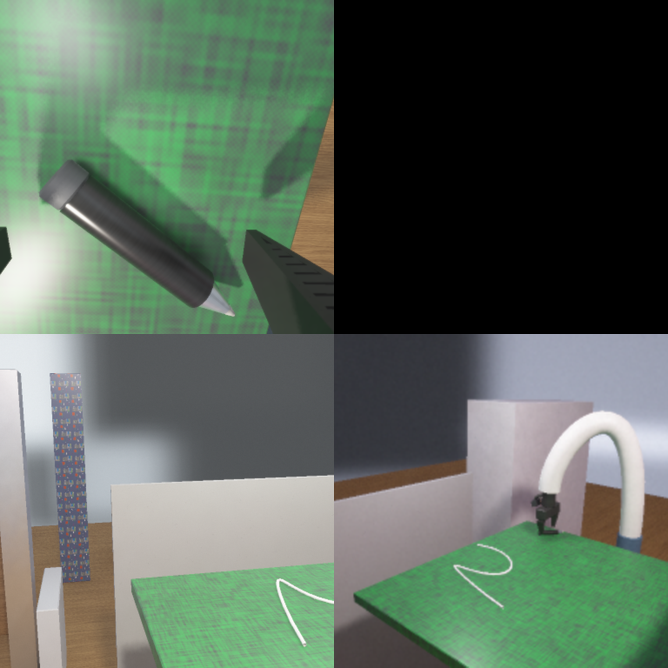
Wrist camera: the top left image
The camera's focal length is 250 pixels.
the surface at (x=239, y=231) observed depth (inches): 4.6
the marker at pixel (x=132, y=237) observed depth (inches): 3.7
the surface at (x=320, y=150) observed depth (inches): 40.4
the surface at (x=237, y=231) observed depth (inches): 4.6
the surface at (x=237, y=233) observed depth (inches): 4.6
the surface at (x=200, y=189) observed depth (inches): 4.3
